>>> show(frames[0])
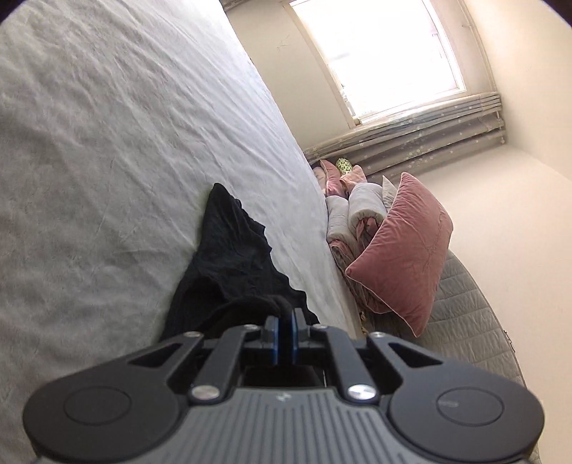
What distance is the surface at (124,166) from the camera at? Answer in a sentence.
I'd estimate 189 millimetres.
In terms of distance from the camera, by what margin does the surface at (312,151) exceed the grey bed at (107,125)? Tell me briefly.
by 2081 millimetres
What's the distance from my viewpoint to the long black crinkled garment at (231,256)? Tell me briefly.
Close to 303 millimetres.
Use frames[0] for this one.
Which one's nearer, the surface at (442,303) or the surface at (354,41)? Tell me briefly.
The surface at (442,303), by the look of it.
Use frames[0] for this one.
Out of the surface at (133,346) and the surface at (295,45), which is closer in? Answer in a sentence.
That would be the surface at (133,346).
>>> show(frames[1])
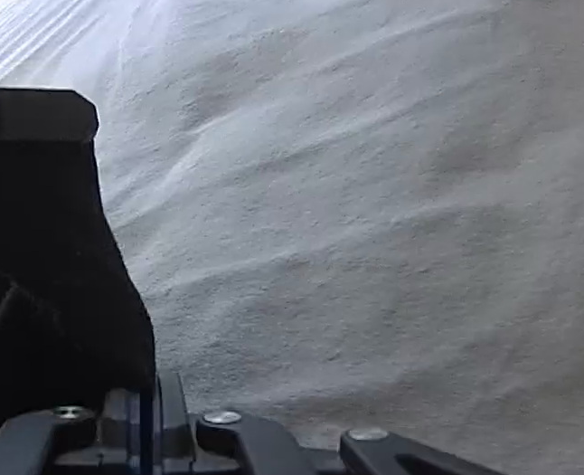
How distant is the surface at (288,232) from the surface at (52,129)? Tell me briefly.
105 millimetres
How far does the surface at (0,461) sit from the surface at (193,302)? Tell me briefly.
About 162 millimetres.
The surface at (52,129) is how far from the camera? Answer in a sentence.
The surface at (52,129) sits about 157 millimetres away.
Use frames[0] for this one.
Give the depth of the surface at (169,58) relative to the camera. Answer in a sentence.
The surface at (169,58) sits about 312 millimetres away.
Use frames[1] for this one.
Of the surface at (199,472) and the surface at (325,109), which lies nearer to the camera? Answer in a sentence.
Pretty sure it's the surface at (199,472).
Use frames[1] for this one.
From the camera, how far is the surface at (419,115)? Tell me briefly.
251 millimetres from the camera.
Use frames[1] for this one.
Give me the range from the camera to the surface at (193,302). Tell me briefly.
Depth: 238 millimetres.
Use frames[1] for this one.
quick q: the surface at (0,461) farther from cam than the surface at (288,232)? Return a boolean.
False
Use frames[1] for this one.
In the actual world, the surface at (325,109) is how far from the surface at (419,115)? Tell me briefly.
~52 millimetres
